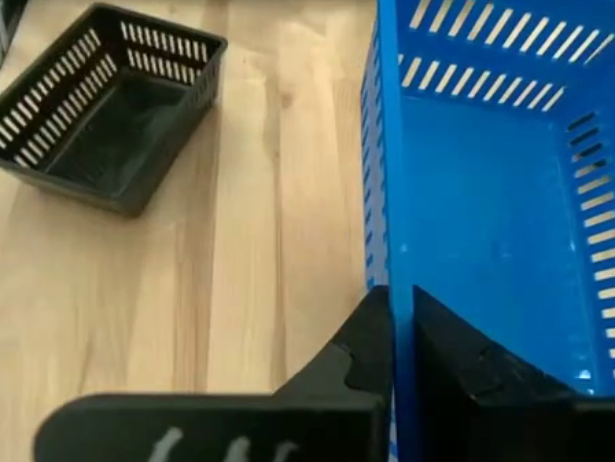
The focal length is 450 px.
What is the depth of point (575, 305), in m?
0.175
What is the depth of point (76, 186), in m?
0.275
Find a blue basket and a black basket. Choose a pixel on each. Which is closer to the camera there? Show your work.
Blue basket: at (560, 209), depth ≈ 19.0 cm
Black basket: at (88, 127), depth ≈ 34.4 cm
Comparison: 19.0 < 34.4
Closer to the camera: blue basket
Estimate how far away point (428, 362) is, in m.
0.076
